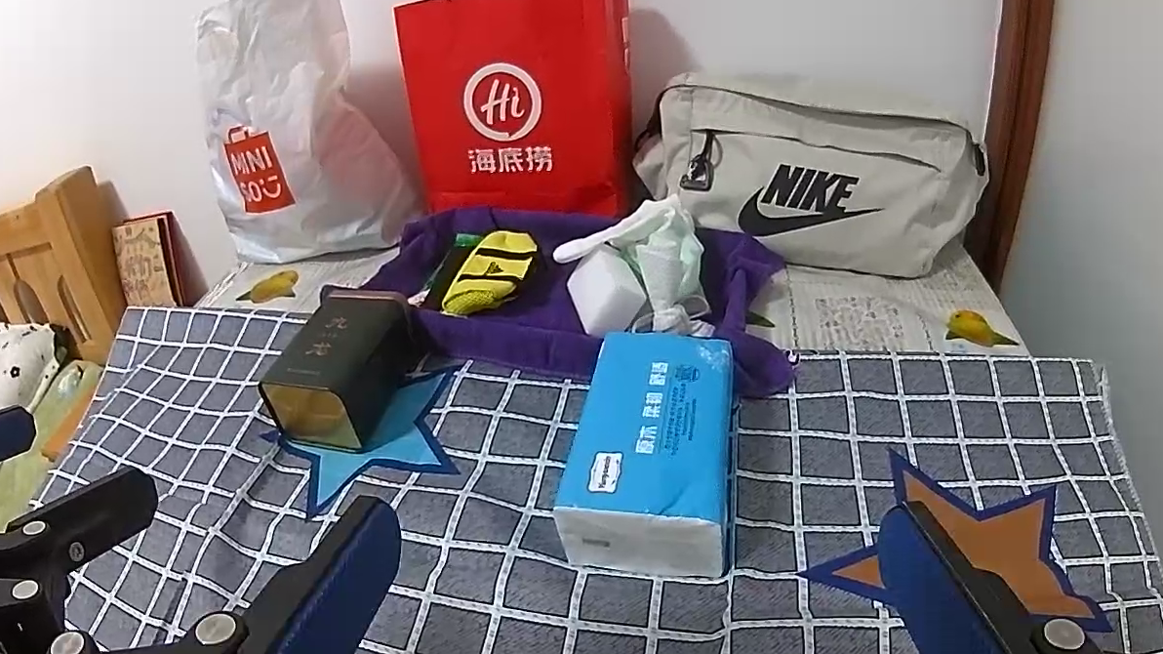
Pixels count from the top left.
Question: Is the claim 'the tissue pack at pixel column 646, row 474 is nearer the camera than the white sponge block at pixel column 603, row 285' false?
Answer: no

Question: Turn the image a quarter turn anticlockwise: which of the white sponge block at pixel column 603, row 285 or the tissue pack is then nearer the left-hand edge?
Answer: the white sponge block

